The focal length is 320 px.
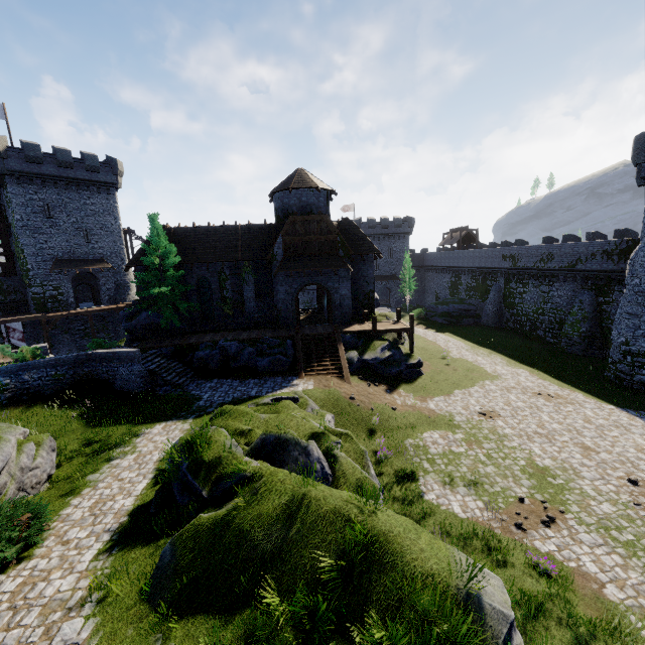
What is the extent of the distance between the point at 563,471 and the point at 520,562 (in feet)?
20.5

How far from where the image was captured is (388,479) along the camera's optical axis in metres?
14.1

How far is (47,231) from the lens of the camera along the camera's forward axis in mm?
34594

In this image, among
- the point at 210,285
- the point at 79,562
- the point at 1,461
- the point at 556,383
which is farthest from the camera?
the point at 210,285

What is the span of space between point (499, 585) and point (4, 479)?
13.5 metres

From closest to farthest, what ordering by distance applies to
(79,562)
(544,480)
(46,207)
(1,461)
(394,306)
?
(79,562) < (1,461) < (544,480) < (46,207) < (394,306)

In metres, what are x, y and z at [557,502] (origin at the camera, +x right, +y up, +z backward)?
(8.98, -6.87, -12.31)

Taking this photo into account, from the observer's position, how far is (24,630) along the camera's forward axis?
20.6 feet

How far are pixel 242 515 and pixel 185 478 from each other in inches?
117

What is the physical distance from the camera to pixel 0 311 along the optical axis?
34.0m

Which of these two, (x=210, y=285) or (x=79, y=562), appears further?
(x=210, y=285)

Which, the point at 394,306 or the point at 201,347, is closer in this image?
the point at 201,347

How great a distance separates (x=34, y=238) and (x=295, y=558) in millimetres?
42408

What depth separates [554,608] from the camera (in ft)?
27.2

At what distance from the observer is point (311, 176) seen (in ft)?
97.7

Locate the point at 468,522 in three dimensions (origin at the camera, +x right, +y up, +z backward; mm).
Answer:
(5232, -7187, -11586)

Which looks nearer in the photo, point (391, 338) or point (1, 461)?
point (1, 461)

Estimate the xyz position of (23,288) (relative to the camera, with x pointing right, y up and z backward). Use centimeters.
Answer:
(-3246, 367, -3503)

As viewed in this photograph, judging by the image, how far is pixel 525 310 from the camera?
38.3 metres

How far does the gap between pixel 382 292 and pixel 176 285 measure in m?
52.1

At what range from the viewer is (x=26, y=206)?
3316 cm

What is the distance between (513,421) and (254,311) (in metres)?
21.3

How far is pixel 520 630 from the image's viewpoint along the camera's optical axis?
7.82 meters
